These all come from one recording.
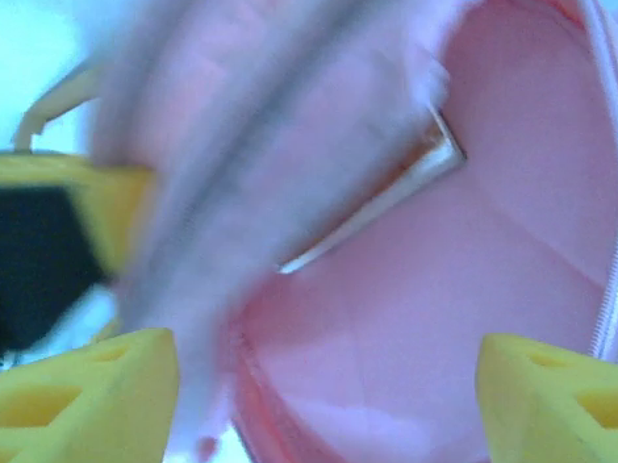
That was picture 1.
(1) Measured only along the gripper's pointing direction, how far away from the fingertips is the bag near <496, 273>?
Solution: about 0.152 meters
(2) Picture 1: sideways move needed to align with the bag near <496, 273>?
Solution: right: 0.088 meters
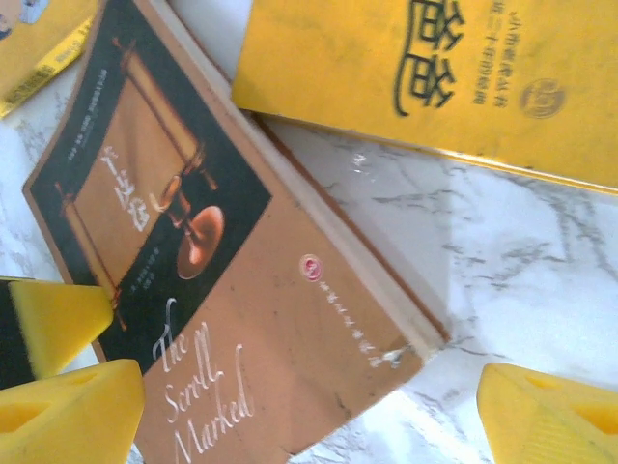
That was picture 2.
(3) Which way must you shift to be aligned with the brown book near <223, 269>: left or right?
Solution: left
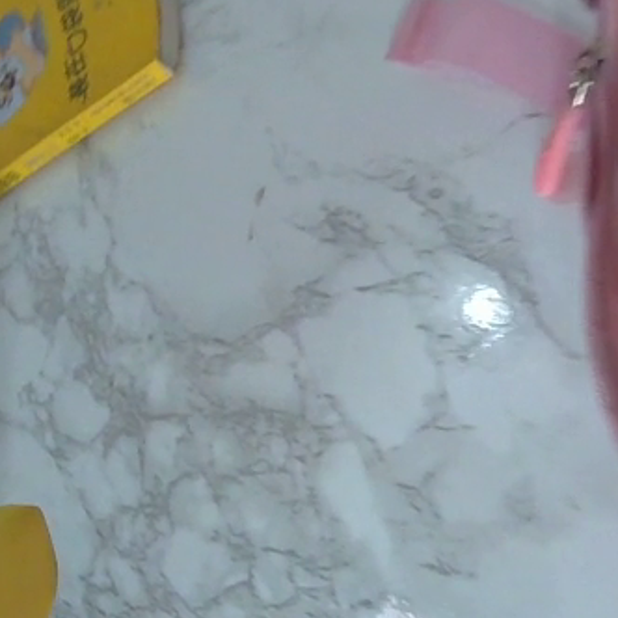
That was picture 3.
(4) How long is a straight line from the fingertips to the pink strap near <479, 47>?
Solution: about 0.184 meters
